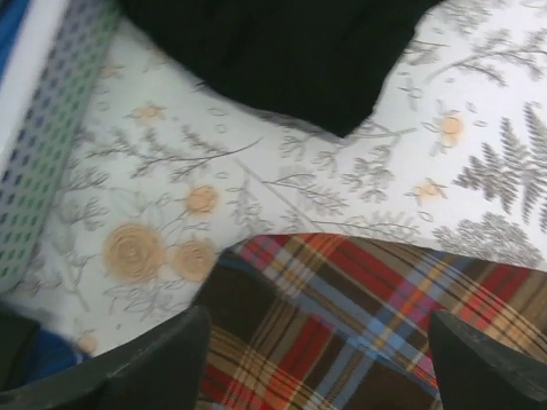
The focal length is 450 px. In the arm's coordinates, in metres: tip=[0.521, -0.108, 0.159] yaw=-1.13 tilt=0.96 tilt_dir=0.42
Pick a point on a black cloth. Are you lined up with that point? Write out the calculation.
Black cloth: at (275, 45)
Going straight down, the gripper lands at: (314, 311)
Gap right in the picture ≈ -0.023 m
Gap up in the picture ≈ 0.149 m
Picture right, in the arm's axes = (cos(yaw), sin(yaw)) = (cos(-1.13), sin(-1.13)) = (0.427, -0.904)
Picture up, in the arm's axes = (-sin(yaw), cos(yaw)) = (0.904, 0.427)
Move = gap right × picture right + gap up × picture up = -0.023 × (0.427, -0.904) + 0.149 × (0.904, 0.427) = (0.125, 0.084) m
New position = tip + move = (0.521, -0.108) + (0.125, 0.084) = (0.646, -0.024) m
Length of the move = √(0.125² + 0.084²) = 0.151 m
Lined up (within 0.02 m)? 0.151 ≥ 0.02, so no
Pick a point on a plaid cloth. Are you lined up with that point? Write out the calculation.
Plaid cloth: at (342, 297)
Going straight down, the gripper lands at: (314, 311)
Gap right in the picture ≈ 0.016 m
Gap up in the picture ≈ 0.008 m
Picture right, in the arm's axes = (cos(yaw), sin(yaw)) = (cos(-1.13), sin(-1.13)) = (0.427, -0.904)
Picture up, in the arm's axes = (-sin(yaw), cos(yaw)) = (0.904, 0.427)
Move = gap right × picture right + gap up × picture up = 0.016 × (0.427, -0.904) + 0.008 × (0.904, 0.427) = (0.014, -0.011) m
New position = tip + move = (0.521, -0.108) + (0.014, -0.011) = (0.535, -0.119) m
Length of the move = √(0.014² + (-0.011)²) = 0.018 m
Lined up (within 0.02 m)? 0.018 < 0.02, so yes
